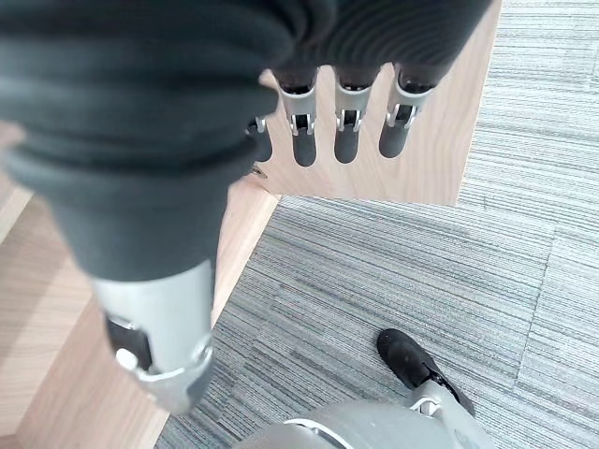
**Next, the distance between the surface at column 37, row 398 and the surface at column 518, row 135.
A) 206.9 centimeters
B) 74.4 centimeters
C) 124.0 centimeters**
C) 124.0 centimeters

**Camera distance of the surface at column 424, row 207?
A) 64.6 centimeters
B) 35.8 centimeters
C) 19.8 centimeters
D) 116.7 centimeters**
A) 64.6 centimeters

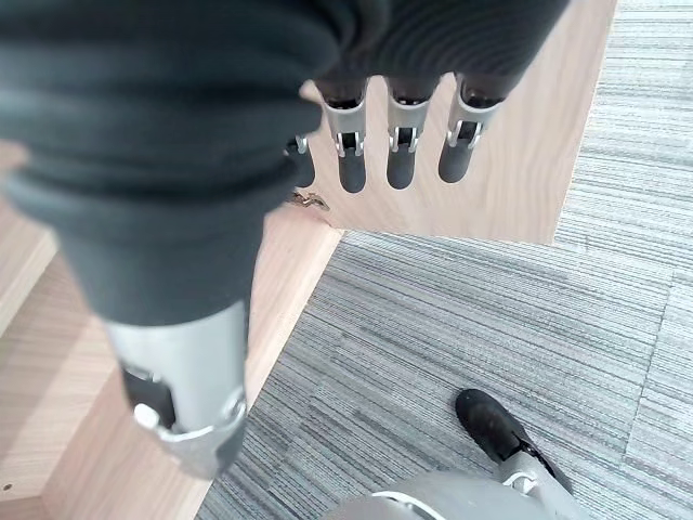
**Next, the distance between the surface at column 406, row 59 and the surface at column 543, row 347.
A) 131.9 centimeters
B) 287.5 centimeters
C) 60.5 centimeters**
C) 60.5 centimeters

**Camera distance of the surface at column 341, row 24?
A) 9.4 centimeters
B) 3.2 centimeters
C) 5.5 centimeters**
C) 5.5 centimeters

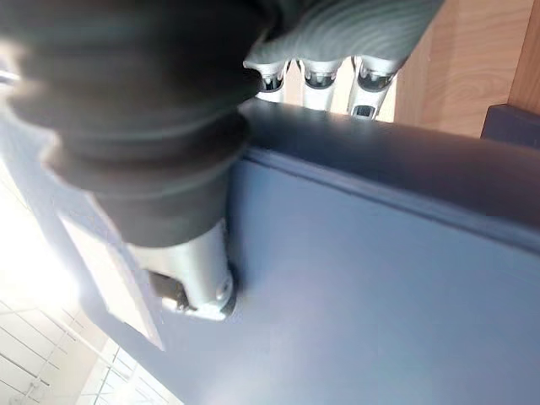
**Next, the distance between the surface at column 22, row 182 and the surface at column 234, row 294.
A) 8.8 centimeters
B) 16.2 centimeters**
B) 16.2 centimeters

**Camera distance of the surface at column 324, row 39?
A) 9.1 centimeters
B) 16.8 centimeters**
A) 9.1 centimeters

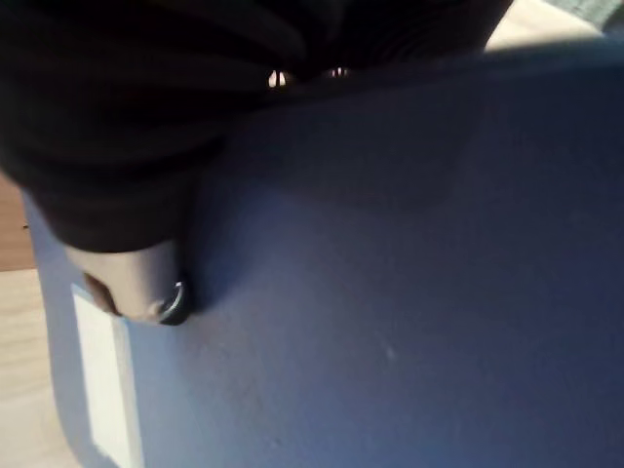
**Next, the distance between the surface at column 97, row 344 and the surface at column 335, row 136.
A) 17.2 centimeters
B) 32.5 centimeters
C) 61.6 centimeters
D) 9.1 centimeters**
A) 17.2 centimeters

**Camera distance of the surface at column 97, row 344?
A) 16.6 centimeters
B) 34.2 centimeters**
A) 16.6 centimeters

